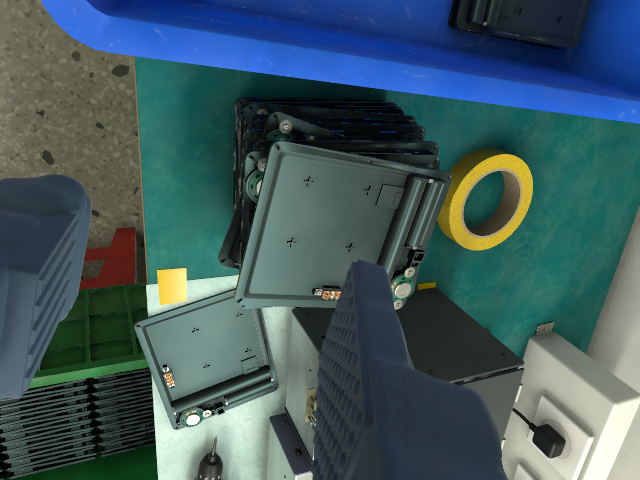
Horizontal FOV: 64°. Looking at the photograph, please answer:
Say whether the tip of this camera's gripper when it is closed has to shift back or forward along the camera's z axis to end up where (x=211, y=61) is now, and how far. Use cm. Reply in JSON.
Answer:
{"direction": "forward", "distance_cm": 13.7}

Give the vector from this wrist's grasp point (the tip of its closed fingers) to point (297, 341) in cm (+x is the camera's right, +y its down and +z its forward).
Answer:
(-2.7, 8.6, 38.9)

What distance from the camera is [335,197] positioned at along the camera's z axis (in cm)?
35.3

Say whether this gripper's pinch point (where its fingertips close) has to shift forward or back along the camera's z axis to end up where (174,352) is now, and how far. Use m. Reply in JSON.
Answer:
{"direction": "forward", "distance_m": 0.361}

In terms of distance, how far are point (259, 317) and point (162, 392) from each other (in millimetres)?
122

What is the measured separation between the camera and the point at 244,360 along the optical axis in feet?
1.773

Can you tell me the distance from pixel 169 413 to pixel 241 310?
13.4cm

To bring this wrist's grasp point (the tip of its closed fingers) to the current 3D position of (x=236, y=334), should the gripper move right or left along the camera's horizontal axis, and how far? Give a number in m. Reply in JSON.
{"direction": "left", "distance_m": 0.089}

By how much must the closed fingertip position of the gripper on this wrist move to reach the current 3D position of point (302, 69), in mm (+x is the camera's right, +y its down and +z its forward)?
(-14, -120, 159)

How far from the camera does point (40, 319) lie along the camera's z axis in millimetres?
97

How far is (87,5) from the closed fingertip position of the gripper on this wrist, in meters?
0.204

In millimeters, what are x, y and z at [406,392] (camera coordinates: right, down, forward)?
(13, 24, 80)

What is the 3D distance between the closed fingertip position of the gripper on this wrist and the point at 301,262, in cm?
22.3

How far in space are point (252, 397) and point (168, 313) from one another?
0.495 ft

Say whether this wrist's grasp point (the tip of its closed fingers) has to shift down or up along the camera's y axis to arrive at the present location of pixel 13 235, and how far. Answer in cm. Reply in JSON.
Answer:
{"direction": "up", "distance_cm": 2.0}

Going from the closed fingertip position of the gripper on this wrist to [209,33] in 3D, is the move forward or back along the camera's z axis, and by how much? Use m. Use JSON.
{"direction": "forward", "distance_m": 0.131}

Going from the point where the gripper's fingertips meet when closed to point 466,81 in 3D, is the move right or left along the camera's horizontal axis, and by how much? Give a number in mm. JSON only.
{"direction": "right", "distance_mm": 97}

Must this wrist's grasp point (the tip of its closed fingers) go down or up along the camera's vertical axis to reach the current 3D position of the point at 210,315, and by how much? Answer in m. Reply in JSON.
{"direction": "down", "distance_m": 0.055}

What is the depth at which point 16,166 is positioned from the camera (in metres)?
1.058

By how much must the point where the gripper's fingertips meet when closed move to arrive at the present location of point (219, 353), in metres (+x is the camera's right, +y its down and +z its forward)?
(-0.107, 0.098, 0.383)
